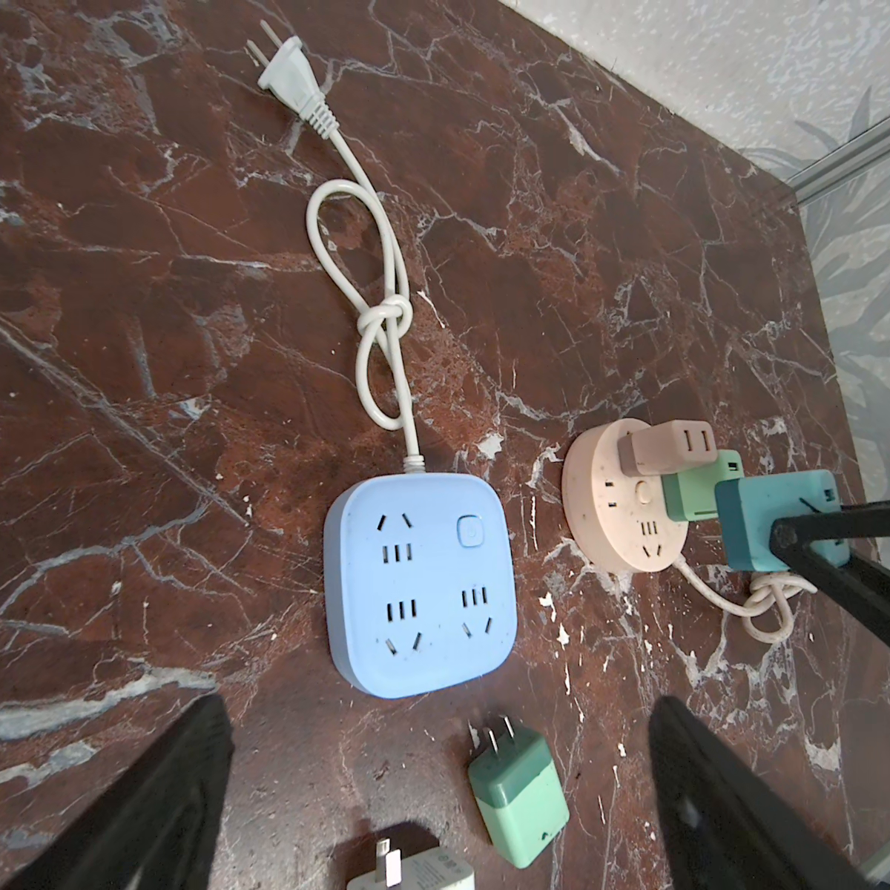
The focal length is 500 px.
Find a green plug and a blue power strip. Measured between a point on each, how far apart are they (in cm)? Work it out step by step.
Green plug: pixel (516, 783), depth ≈ 25.5 cm
Blue power strip: pixel (422, 607), depth ≈ 24.3 cm
Gap across the image ≈ 10.0 cm
Depth gap = 25.5 - 24.3 = 1.2 cm
Straight-line distance = sqrt(gap across the image^2 + depth gap^2) = sqrt(10.0^2 + 1.2^2) = 10.1 cm
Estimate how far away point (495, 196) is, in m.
0.376
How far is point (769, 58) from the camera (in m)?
0.546
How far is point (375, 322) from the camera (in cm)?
27.6
